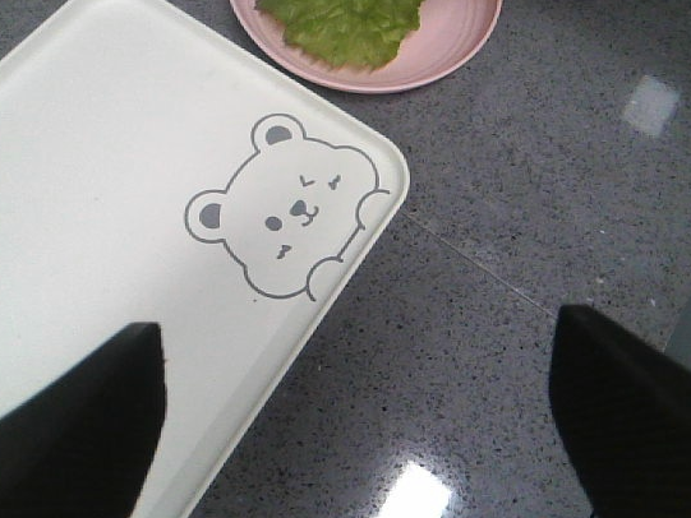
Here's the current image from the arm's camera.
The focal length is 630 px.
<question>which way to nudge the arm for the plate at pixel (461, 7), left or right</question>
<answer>right</answer>
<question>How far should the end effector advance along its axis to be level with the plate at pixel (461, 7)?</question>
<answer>about 38.8 cm</answer>
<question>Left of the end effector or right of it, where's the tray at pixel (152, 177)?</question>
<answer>left</answer>
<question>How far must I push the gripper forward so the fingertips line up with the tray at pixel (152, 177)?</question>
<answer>about 27.8 cm</answer>
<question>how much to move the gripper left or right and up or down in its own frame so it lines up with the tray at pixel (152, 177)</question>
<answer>left: 12.2 cm; down: 6.4 cm</answer>
